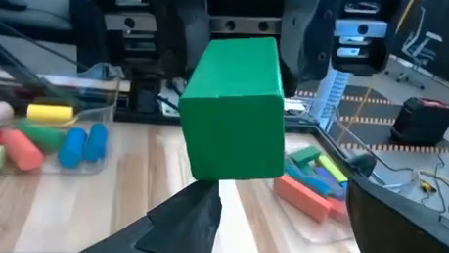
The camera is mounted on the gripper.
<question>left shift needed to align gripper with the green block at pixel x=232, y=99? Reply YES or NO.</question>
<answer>YES</answer>
